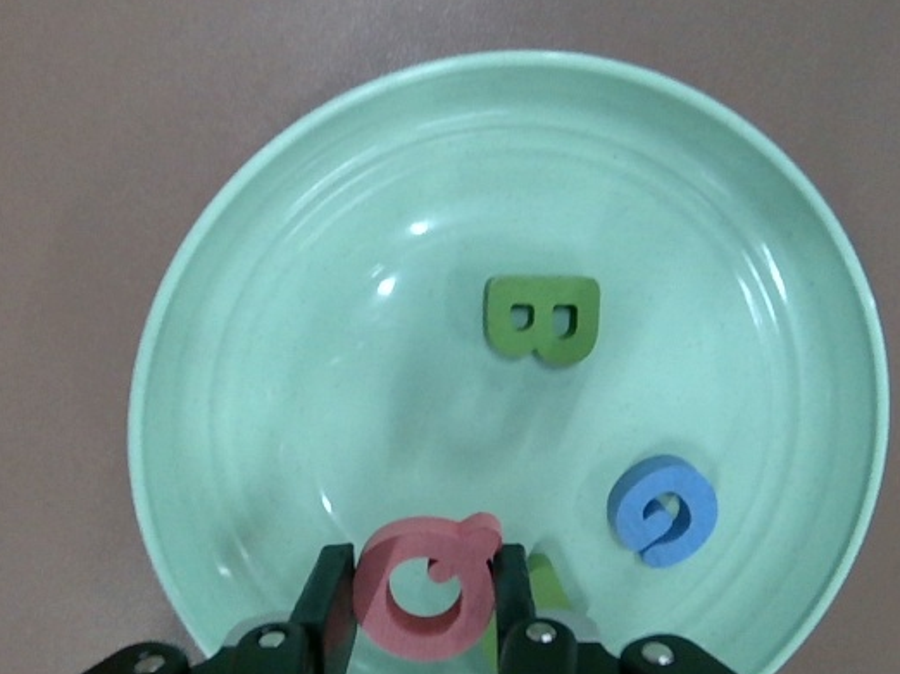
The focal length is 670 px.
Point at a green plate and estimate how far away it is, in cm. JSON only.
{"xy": [326, 395], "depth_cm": 18.8}
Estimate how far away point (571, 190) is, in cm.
18.2
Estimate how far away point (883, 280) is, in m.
0.199
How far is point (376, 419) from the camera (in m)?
0.191
